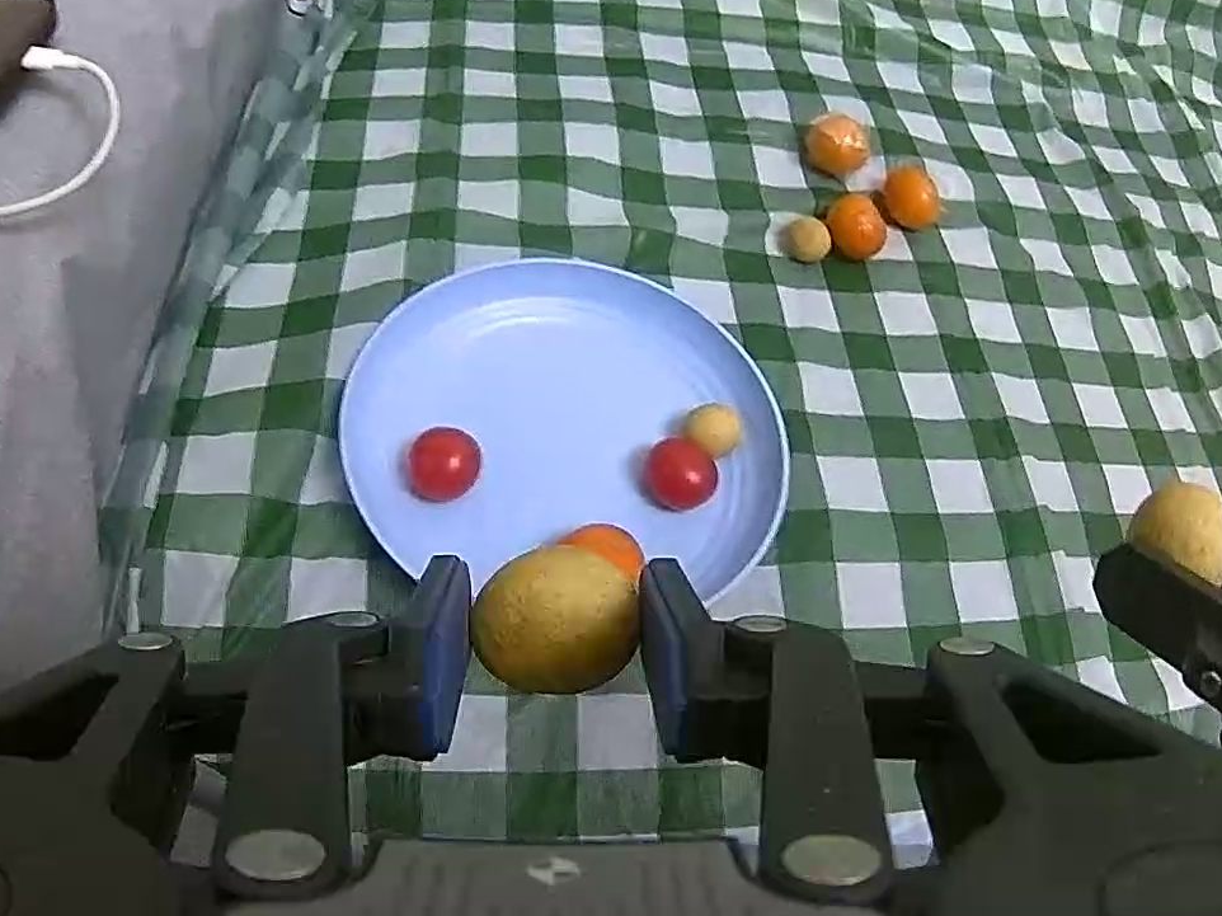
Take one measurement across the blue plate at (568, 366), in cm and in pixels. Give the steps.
Actual span ≈ 19.8 cm
Edge pixels: (341, 411), (784, 440)
Span in pixels = √((784 − 341)² + (440 − 411)²) = 444 px
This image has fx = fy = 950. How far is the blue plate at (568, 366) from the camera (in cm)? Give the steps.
Depth = focal length × actual span ÷ span in pixels = 950 × 19.8 ÷ 444 = 42.4 cm
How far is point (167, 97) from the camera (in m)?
0.394
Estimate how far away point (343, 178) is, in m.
0.521
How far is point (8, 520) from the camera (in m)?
0.271
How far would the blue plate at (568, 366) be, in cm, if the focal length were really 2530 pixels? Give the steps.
Depth = focal length × actual span ÷ span in pixels = 2530 × 19.8 ÷ 444 = 112.8 cm
